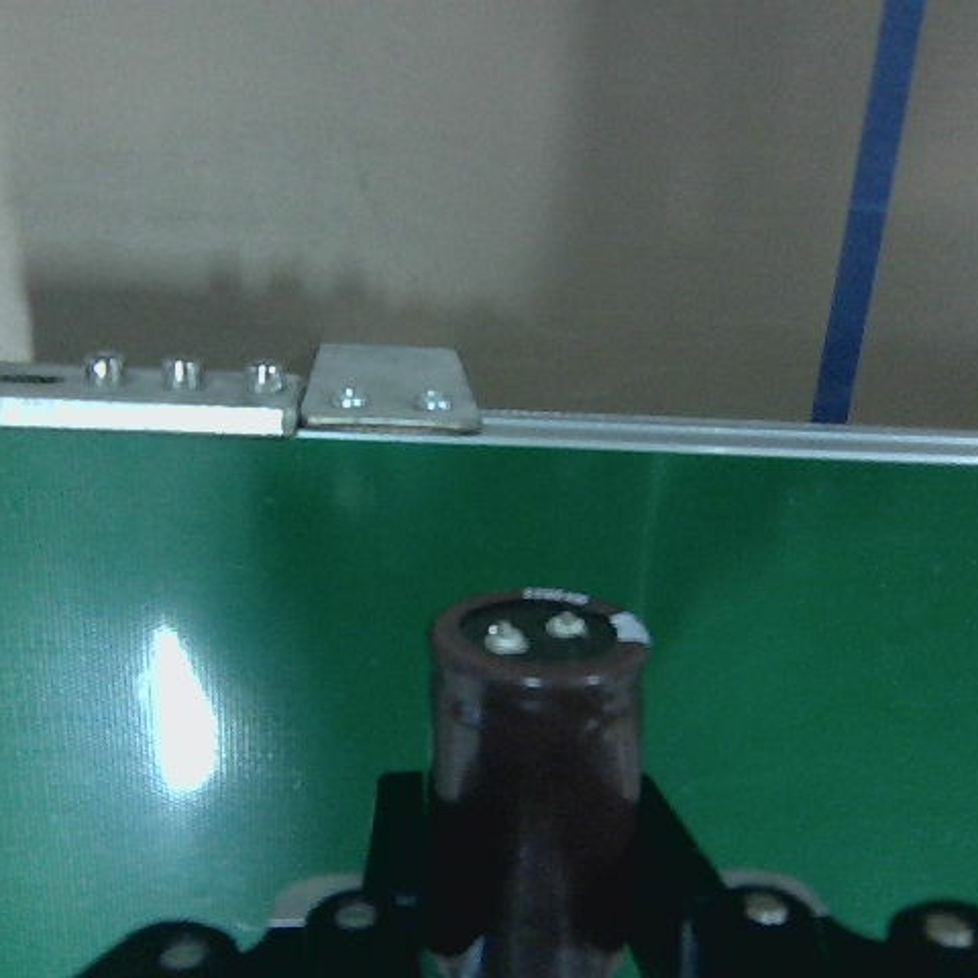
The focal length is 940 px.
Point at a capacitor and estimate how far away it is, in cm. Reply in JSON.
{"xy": [534, 779], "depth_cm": 12.9}
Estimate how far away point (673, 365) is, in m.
0.244
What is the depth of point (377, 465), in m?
0.175
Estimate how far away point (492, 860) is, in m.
0.134
